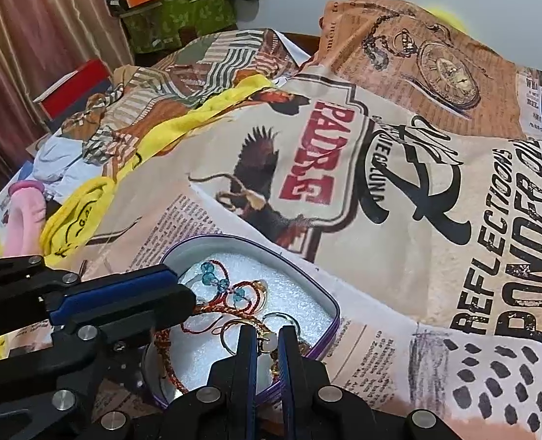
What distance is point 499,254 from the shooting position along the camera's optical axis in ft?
0.569

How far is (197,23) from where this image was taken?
4.064 ft

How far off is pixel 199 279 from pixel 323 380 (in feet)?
0.345

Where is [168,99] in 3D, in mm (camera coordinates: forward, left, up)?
(712, 259, 320)

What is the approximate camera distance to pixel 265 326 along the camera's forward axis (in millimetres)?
147

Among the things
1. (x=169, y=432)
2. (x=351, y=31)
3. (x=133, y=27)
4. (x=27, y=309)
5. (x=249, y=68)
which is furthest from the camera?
(x=133, y=27)

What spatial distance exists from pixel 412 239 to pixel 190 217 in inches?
6.08

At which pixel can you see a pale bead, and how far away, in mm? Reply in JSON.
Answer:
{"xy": [269, 344], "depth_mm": 138}

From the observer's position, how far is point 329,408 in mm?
67

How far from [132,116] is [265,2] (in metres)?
1.152

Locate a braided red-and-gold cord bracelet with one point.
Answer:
(164,352)

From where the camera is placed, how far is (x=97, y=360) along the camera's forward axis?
78 millimetres

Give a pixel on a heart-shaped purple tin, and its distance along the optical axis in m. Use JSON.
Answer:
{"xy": [252, 246], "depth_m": 0.175}

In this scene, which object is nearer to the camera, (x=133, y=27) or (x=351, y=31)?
(x=351, y=31)

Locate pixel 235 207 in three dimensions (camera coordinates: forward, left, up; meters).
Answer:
(0.219, 0.025, 0.009)

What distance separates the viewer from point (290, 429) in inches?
2.53

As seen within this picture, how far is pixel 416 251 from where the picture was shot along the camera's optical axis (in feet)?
0.607

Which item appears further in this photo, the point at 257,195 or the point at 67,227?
the point at 67,227

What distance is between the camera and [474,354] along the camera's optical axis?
119 millimetres

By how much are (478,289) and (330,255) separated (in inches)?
4.20
